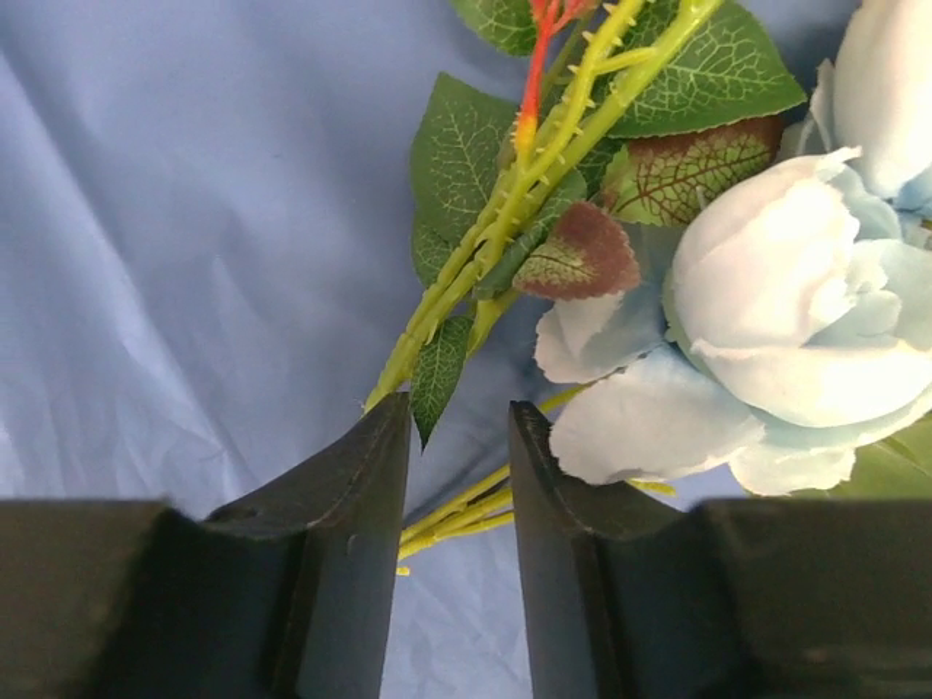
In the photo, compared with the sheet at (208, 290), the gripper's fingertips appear lower.
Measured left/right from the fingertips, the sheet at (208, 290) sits 7.6 centimeters left.
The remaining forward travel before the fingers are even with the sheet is 4.2 centimeters.
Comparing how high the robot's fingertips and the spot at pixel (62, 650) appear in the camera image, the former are higher.
